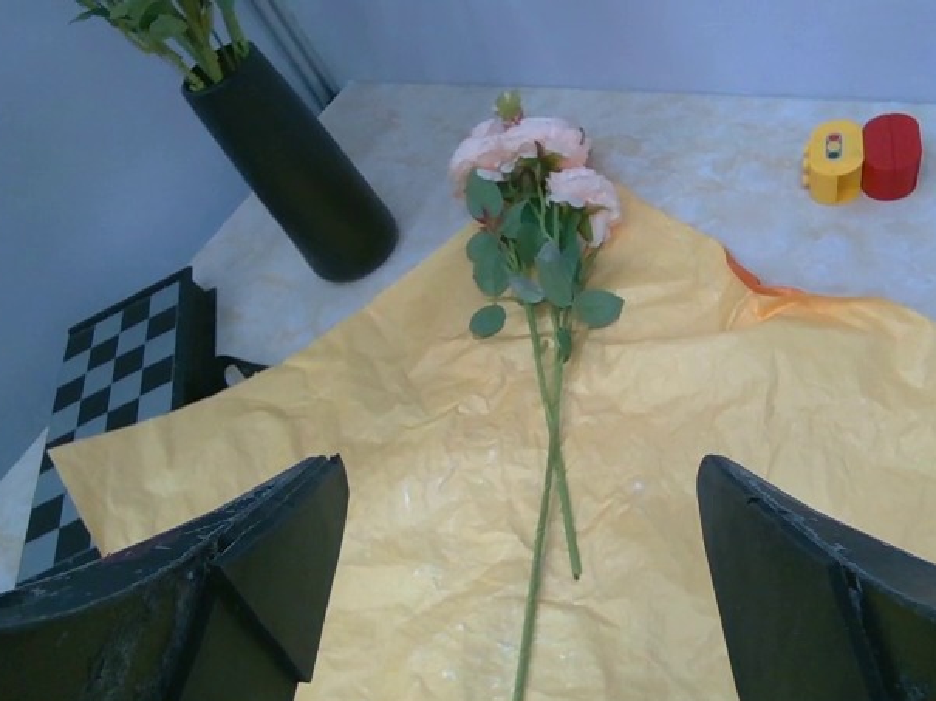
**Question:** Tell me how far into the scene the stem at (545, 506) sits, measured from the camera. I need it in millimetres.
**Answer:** 453

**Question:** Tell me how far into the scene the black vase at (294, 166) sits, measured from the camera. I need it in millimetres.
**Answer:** 567

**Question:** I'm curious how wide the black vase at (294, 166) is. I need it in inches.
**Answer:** 3.3

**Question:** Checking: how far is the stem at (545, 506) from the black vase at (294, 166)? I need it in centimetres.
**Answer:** 35.9

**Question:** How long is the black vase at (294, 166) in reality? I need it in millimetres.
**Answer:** 207

